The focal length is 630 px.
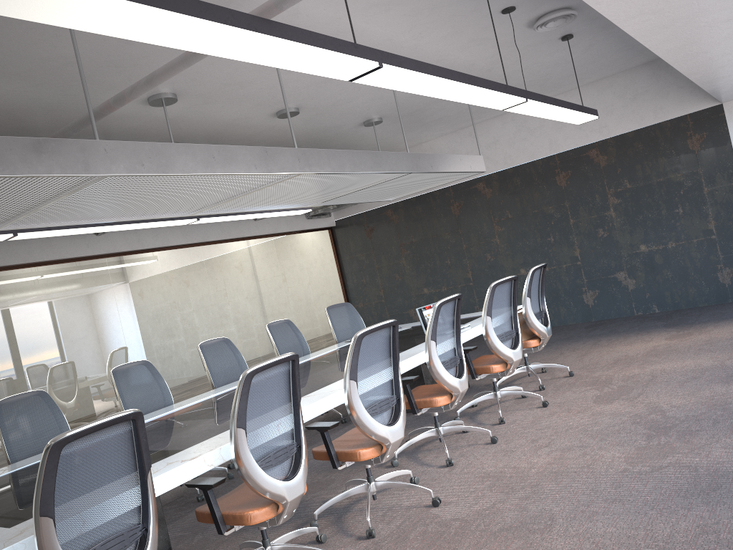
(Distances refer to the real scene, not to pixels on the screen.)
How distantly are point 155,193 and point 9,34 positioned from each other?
124 centimetres

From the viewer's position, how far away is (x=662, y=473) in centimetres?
356

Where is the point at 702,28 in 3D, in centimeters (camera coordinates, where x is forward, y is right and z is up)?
(420, 222, 163)

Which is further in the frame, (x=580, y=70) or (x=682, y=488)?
(x=580, y=70)

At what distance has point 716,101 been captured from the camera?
320 inches

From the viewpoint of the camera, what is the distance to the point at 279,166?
454 cm

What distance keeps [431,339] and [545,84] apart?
206 inches

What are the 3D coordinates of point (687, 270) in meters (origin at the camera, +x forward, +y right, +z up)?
(8.60, 4.35, 0.06)

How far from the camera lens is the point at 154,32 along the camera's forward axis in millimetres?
2212

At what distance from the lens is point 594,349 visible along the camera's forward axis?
7.33 meters

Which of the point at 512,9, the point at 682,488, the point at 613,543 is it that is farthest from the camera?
the point at 512,9

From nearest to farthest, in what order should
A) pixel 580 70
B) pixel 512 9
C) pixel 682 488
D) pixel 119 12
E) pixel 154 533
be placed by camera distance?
pixel 119 12 → pixel 154 533 → pixel 682 488 → pixel 512 9 → pixel 580 70

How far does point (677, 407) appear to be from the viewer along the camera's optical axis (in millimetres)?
4627

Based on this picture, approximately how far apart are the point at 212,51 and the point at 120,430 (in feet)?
5.04

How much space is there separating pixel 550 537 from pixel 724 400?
221cm

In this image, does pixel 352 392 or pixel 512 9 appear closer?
pixel 352 392

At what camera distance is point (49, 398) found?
4.89m

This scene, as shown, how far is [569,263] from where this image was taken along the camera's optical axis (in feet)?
31.1

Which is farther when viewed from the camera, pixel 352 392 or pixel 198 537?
pixel 198 537

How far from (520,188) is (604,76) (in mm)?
1960

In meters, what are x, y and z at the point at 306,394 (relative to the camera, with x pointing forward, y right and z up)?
(4.35, -0.41, -0.82)

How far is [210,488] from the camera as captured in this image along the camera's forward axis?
3.14m

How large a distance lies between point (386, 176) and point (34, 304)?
14.5 feet
